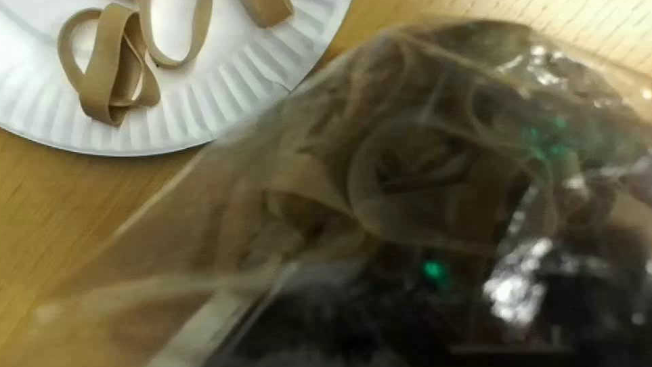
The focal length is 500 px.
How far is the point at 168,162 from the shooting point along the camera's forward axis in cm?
25.7

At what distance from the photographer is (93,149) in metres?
0.244

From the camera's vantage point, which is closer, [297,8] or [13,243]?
[297,8]

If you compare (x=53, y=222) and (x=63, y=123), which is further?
(x=53, y=222)

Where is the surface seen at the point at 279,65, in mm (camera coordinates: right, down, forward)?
(-21, -55, 232)

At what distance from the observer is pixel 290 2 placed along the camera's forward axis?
22.4cm

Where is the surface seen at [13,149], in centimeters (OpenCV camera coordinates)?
(-15.4, -1.7, 25.6)

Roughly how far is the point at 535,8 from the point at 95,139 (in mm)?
219

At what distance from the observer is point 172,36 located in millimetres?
237

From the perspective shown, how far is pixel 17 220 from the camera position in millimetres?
267

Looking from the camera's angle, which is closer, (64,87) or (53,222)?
(64,87)

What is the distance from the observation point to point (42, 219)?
10.51 inches

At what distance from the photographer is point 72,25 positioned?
23.3 cm

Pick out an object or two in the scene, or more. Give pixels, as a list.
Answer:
- bag [426,179]

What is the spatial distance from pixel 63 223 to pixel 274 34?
5.85 inches

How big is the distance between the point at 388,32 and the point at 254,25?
0.202ft

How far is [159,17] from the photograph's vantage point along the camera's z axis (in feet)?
0.769
